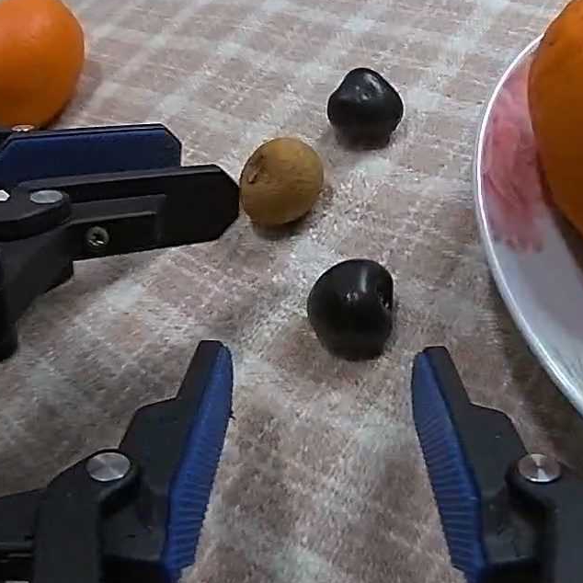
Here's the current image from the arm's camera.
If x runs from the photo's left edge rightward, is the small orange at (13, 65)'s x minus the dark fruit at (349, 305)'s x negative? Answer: yes
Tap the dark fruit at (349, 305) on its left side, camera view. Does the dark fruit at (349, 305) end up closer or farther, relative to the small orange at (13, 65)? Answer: farther
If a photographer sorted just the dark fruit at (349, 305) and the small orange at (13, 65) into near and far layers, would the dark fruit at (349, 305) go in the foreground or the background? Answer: the foreground
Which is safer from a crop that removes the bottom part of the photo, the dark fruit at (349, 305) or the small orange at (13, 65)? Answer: the small orange
